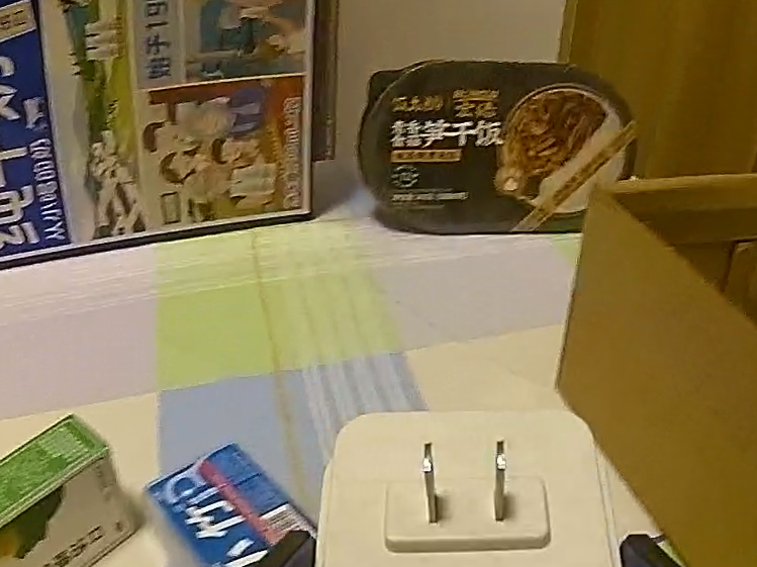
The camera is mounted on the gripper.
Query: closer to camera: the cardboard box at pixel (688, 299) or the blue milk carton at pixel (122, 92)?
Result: That's the cardboard box.
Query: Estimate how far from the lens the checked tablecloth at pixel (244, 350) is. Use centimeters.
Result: Roughly 43.4 cm from the viewpoint.
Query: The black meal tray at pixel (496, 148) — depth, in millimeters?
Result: It's roughly 541 mm from the lens.
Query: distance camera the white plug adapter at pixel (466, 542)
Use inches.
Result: It's roughly 5.3 in from the lens.
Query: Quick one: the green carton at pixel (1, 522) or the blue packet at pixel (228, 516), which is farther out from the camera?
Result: The blue packet, I'd say.
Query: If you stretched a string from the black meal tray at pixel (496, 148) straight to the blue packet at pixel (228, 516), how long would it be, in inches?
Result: ~13.9 in
